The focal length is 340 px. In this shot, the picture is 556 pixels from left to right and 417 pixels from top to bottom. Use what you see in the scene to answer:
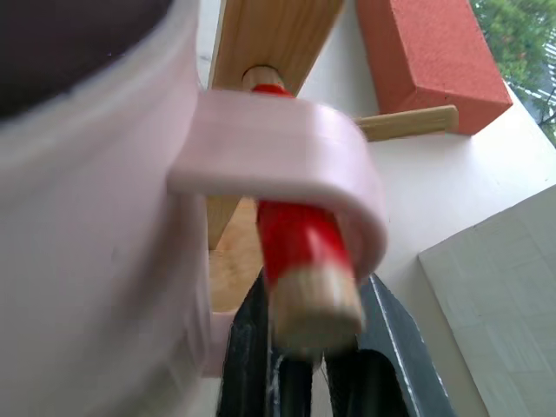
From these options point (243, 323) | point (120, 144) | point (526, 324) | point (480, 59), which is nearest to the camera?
point (120, 144)

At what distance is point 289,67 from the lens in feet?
0.287

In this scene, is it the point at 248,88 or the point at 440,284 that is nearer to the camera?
the point at 248,88

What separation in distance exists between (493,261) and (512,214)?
1.39 inches

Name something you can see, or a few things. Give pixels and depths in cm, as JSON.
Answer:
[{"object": "mug", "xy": [95, 173], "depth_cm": 4.5}]

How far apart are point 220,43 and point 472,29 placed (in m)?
0.387

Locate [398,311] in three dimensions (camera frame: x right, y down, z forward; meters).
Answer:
(0.025, 0.021, 0.069)

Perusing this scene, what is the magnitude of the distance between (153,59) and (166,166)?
0.61 inches

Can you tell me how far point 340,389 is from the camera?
0.067 m

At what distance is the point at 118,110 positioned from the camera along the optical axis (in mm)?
43

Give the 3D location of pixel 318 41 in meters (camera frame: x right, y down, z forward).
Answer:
(0.011, -0.040, 0.082)

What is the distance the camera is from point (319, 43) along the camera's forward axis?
83 millimetres

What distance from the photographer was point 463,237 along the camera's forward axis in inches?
9.66

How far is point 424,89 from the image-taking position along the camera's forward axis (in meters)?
0.305

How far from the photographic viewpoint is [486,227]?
23.0 centimetres

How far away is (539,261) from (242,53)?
0.216m

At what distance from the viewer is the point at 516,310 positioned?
216 millimetres

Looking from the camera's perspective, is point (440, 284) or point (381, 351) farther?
point (440, 284)
